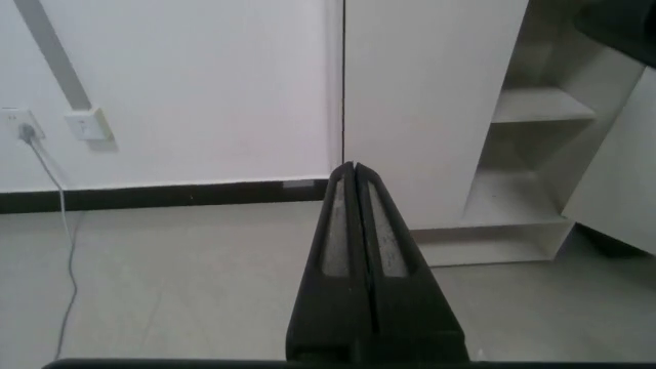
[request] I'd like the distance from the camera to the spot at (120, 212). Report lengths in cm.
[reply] 74.1
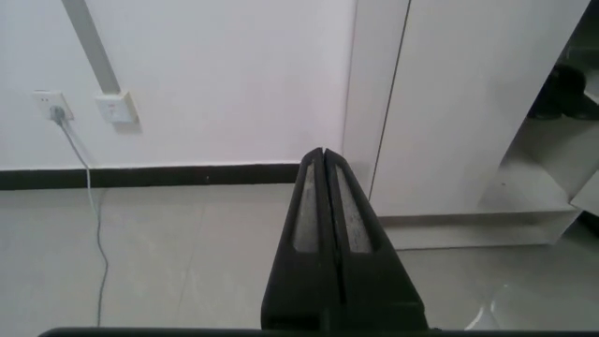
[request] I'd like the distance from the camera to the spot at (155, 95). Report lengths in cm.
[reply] 59.3
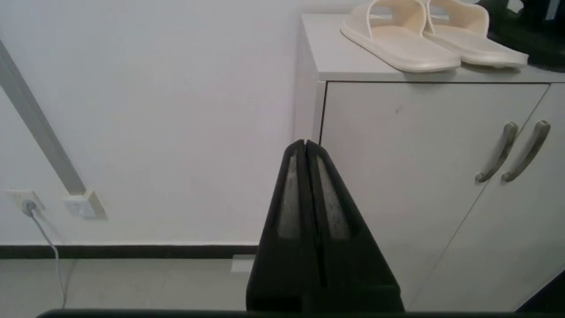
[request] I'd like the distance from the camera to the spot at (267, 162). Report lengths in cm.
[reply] 57.7
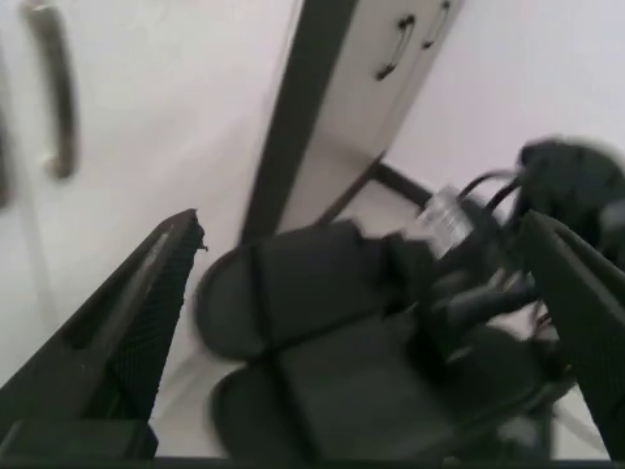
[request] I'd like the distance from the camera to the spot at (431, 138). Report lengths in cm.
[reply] 102.9
